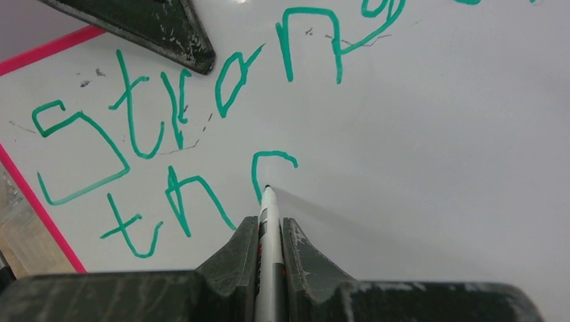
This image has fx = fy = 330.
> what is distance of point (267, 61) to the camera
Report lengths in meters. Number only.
0.163
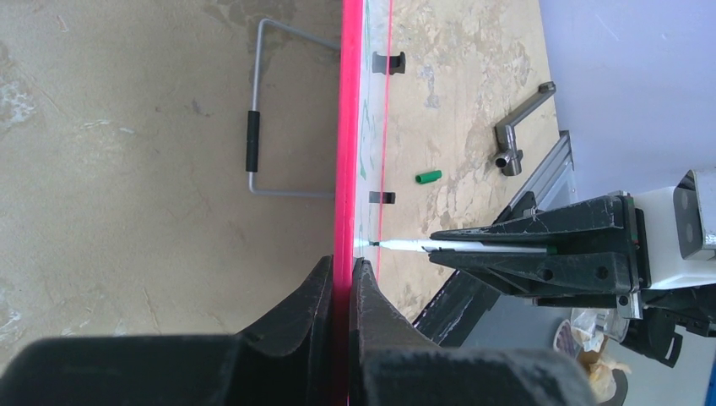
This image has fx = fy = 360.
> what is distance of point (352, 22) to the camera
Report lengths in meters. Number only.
0.106
